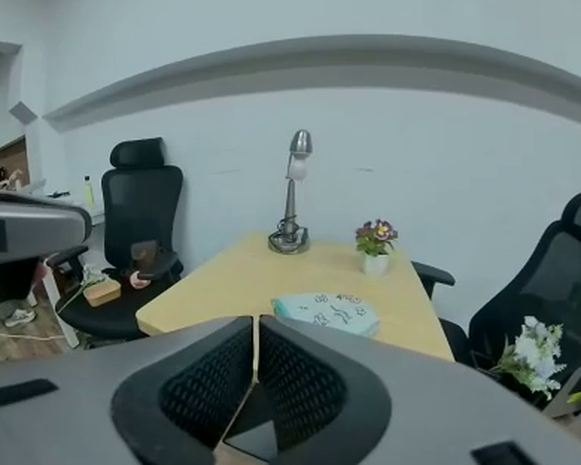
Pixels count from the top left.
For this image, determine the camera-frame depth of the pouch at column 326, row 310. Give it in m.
0.396 m from the camera.
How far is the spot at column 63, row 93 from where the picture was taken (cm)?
Depth: 91.4 cm.
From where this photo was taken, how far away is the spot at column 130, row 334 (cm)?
Approximately 72.9 cm.
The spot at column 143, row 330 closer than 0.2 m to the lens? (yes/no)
No.
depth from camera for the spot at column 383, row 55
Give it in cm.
Maybe 75.0 cm.
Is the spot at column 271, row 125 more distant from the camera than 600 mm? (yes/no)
Yes.
